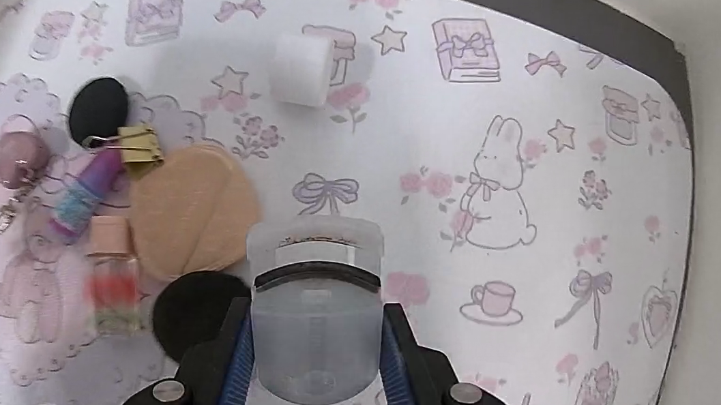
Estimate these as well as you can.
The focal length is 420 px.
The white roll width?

3 centimeters.

